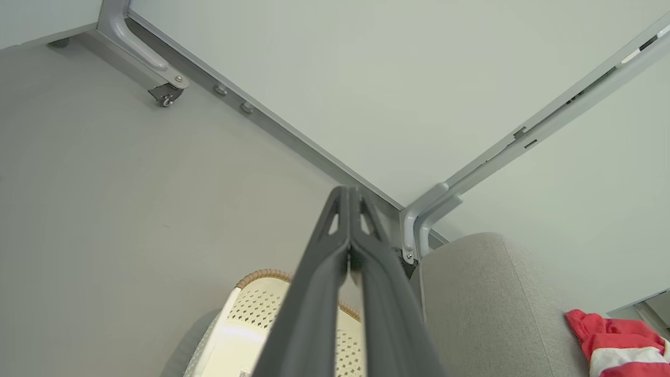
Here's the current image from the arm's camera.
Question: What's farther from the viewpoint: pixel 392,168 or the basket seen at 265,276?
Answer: pixel 392,168

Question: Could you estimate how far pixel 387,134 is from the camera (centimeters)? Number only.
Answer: 84.7

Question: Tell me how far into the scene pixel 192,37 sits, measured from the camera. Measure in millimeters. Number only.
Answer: 739

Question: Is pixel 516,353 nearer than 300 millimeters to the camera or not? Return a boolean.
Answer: False

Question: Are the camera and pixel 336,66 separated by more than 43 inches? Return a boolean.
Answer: False

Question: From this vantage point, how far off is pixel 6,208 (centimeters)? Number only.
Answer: 42.8

